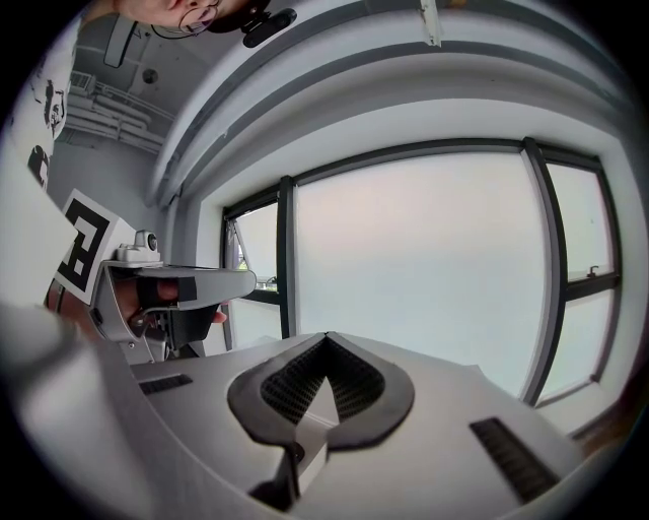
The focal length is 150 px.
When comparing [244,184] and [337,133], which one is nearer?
[337,133]

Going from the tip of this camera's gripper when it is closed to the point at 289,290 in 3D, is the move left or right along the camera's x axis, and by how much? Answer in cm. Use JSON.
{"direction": "left", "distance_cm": 23.8}

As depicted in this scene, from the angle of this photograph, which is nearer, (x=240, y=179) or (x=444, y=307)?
(x=444, y=307)

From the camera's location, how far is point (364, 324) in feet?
2.759

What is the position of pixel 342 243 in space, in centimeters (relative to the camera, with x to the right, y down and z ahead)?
(9.9, -8.6, 93.0)

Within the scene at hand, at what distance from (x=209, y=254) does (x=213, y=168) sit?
0.821 meters

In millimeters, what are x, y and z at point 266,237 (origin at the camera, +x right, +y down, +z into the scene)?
(-526, -176, 1286)

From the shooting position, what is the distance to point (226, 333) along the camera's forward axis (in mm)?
1349

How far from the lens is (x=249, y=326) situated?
1274mm

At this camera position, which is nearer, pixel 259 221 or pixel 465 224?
pixel 465 224

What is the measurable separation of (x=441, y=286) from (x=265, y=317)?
4.123ft

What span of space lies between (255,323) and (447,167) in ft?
5.956

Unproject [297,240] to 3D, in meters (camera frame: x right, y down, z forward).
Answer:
(-0.203, -0.122, 1.075)

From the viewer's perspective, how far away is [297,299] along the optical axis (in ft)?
3.408

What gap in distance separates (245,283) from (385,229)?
81.3cm

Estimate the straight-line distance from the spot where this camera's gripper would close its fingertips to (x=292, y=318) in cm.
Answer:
98.4

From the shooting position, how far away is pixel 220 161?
1045 mm

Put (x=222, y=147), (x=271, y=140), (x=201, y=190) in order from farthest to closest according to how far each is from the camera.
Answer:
(x=201, y=190) → (x=222, y=147) → (x=271, y=140)

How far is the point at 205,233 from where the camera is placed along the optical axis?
1.264 m

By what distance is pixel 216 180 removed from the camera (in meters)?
1.094

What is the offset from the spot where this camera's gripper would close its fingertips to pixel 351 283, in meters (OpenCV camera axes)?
(0.156, 0.105, 0.784)

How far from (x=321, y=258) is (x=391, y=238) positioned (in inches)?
17.55

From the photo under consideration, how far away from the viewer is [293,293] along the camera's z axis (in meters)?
1.023

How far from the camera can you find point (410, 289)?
742 mm

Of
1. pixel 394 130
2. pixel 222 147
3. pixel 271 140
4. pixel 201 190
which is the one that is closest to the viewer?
pixel 394 130

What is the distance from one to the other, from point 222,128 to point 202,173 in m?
0.715

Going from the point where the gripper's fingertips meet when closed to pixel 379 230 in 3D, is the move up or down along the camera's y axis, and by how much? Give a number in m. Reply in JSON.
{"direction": "up", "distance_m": 0.207}
